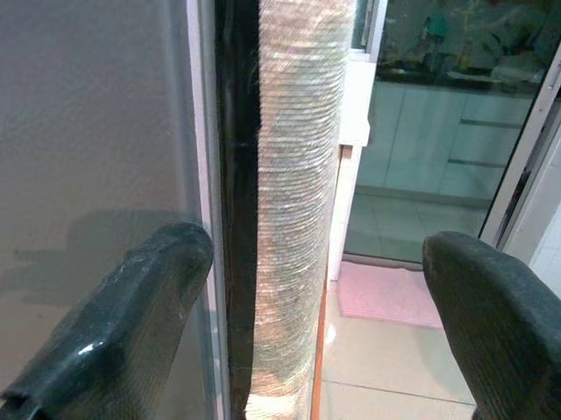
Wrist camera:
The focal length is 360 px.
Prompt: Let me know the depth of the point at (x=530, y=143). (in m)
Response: about 1.063 m

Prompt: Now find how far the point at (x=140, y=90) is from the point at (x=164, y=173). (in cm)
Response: about 2.5 cm

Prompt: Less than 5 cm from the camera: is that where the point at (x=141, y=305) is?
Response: no

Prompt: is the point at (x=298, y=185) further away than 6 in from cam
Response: no

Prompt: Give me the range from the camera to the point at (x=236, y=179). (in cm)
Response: about 10.9 cm

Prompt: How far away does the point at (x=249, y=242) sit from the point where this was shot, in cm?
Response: about 12.0 cm

